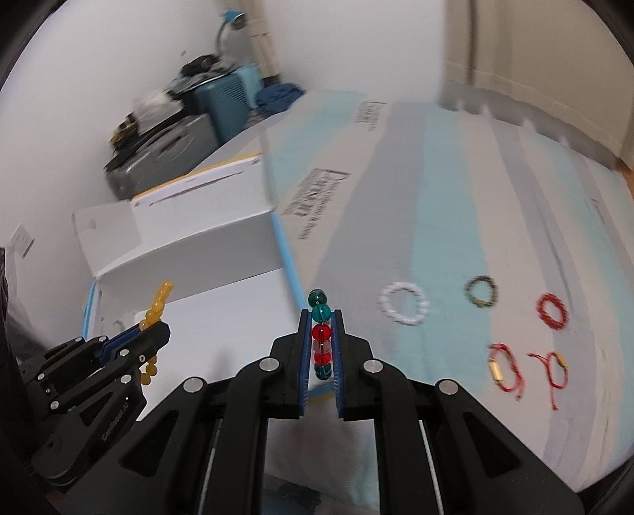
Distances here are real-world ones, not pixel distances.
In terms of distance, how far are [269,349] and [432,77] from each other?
1.233 metres

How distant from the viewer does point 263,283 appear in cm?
39.5

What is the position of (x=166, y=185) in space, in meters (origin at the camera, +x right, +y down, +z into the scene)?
(-0.367, -0.169, 0.465)

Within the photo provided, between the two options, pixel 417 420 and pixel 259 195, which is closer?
pixel 417 420

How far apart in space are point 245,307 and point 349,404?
13.12 inches

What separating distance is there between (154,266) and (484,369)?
51.3 cm

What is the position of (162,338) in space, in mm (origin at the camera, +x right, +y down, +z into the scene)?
(-119, 59, 145)

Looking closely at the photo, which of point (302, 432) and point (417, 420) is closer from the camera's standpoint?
point (417, 420)

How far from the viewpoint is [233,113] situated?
2.935 feet

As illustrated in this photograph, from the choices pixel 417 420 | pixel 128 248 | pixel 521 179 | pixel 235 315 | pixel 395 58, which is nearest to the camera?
pixel 417 420

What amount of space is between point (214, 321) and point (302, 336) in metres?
0.314

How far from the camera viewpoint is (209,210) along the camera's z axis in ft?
1.680

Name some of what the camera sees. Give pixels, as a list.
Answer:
- white bracelet (404,308)
- multicolour bead bracelet (321,329)

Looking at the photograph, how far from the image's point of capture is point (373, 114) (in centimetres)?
85.0

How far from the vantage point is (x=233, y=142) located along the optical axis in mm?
842

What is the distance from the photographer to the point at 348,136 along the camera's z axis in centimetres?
75.5

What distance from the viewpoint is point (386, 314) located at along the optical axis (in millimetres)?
340

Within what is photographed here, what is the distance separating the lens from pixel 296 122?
87.8 cm
